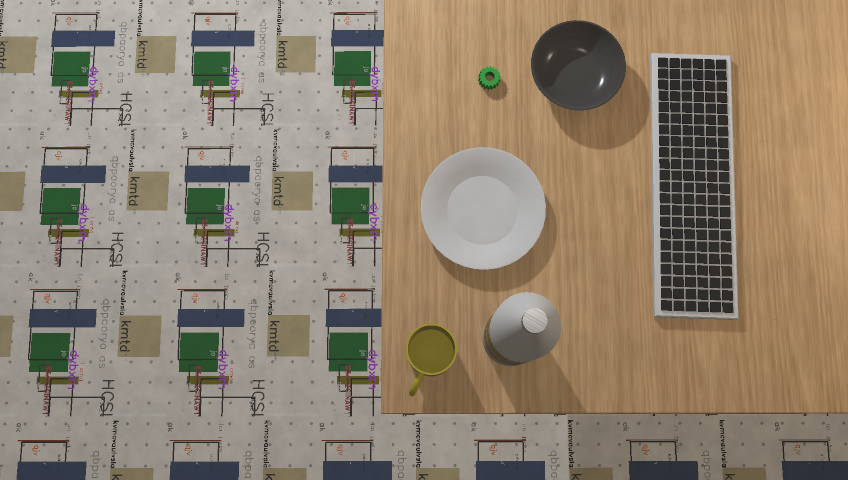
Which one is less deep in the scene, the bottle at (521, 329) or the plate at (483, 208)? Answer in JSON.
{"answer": "bottle"}

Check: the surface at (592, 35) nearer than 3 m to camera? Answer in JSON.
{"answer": true}

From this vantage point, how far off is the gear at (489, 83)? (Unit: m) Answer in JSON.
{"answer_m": 1.41}

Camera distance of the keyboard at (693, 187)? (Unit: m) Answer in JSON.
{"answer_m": 1.38}

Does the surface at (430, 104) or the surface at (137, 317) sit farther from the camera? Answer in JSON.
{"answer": "surface at (137, 317)"}

